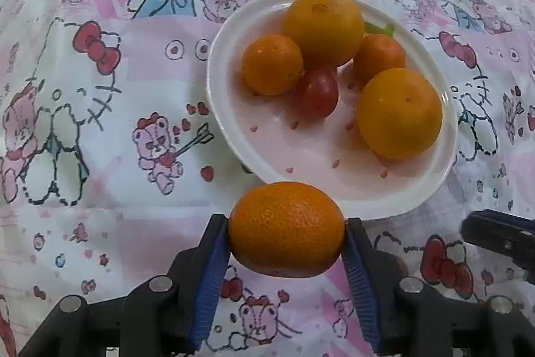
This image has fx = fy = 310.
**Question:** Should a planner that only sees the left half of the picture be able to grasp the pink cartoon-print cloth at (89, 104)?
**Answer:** Yes

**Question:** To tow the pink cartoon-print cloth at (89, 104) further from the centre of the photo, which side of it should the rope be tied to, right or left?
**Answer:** Left

